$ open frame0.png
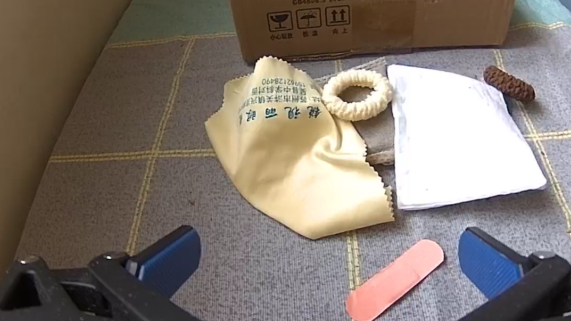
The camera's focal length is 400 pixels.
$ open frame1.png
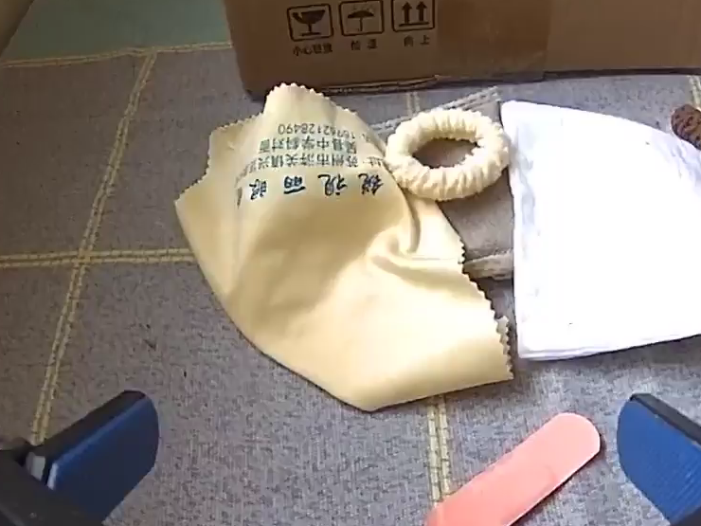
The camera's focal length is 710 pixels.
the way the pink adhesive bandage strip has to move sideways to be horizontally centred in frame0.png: left.
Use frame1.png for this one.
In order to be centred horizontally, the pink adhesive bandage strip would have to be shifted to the left.
